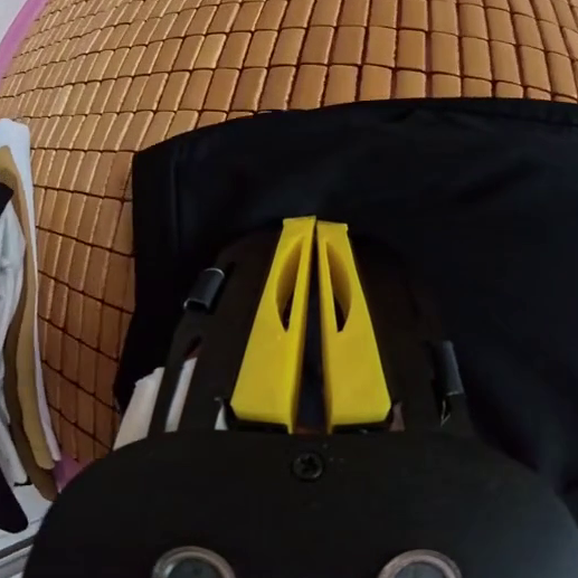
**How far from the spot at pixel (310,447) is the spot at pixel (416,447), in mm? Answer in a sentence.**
Taking depth into account, the spot at pixel (416,447) and the spot at pixel (310,447) are 20 millimeters apart.

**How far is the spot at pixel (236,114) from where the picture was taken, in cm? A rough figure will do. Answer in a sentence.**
The camera is separated from the spot at pixel (236,114) by 21 centimeters.

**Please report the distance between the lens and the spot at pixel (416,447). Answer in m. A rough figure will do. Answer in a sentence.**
Looking through the camera, the spot at pixel (416,447) is about 0.05 meters away.

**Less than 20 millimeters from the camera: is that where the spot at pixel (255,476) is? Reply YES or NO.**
NO

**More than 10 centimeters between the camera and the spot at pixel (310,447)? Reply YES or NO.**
NO

